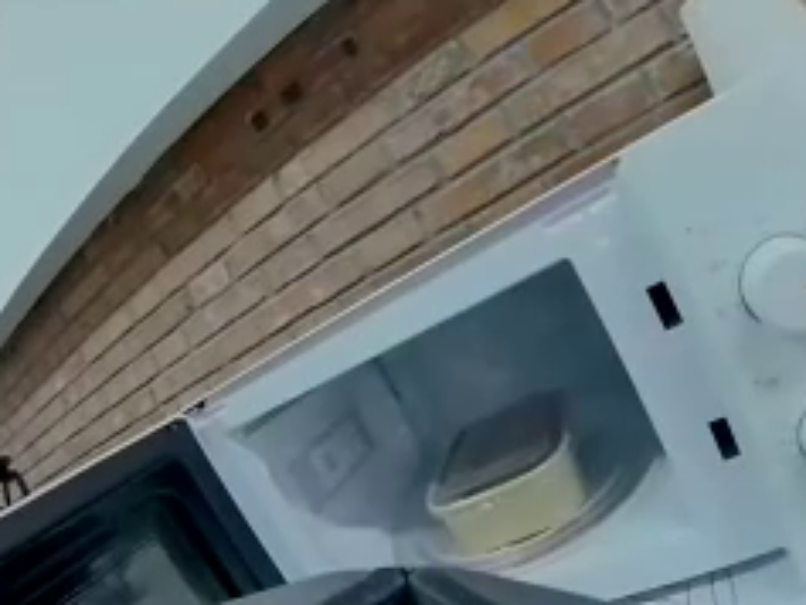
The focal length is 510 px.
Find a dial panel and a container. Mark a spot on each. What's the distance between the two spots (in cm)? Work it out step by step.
Dial panel: pixel (787, 368), depth: about 19.2 cm
Container: pixel (511, 477), depth: about 33.6 cm
Offset across the image: about 12.5 cm
Depth offset = 33.6 - 19.2 = 14.4 cm
Distance = sqrt(offset across the image^2 + depth offset^2) = sqrt(12.5^2 + 14.4^2) = 19.1 cm
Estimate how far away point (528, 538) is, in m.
0.337
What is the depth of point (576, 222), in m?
0.241
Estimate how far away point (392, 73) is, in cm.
70.3
